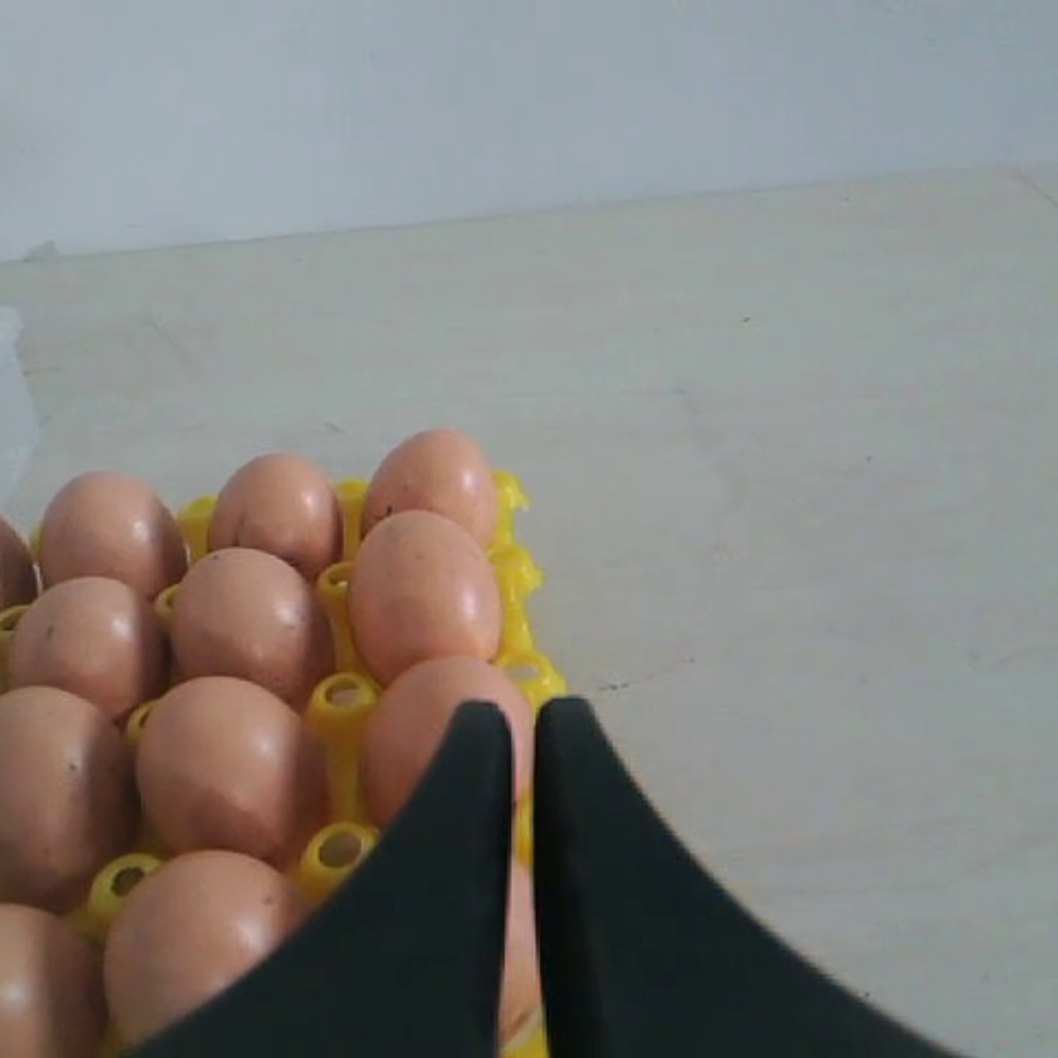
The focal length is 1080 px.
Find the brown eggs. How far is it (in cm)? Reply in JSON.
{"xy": [239, 761], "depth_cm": 25.5}
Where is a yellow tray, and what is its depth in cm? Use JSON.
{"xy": [340, 702], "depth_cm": 29.4}
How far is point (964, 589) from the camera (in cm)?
38.2
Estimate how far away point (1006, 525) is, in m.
0.410
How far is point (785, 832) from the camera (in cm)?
30.6
